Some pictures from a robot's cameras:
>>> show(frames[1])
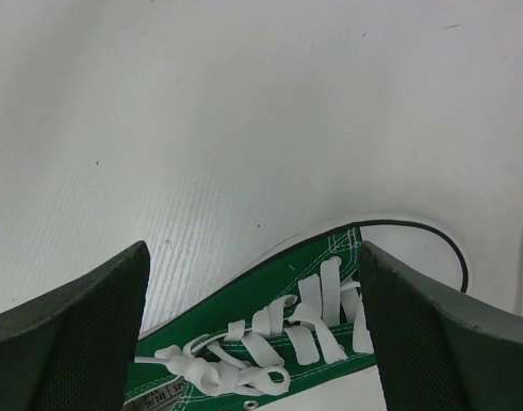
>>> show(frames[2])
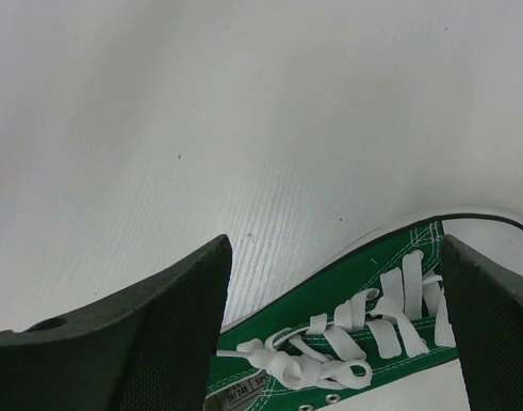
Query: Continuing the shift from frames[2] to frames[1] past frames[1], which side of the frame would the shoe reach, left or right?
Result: left
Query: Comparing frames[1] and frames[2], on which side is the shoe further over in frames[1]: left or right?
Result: left
